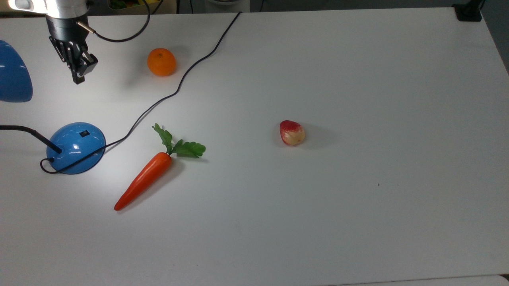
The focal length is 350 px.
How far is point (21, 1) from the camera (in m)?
0.631
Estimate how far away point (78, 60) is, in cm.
76.2
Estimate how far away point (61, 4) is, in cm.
63.7
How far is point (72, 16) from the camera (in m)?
0.661
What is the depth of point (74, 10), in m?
0.656
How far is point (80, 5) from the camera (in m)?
0.659
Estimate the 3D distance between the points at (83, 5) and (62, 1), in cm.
4.0
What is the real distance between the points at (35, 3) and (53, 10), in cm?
3.0
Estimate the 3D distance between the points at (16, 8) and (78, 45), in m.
0.115
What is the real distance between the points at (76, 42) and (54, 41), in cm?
9.3
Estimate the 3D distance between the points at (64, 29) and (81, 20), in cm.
3.6
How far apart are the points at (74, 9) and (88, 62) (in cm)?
11.2
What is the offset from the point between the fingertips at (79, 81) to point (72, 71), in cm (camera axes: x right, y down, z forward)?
0.0, -1.7, -2.9
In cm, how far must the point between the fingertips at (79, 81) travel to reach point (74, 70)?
4.6
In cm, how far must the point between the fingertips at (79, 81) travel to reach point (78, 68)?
6.6
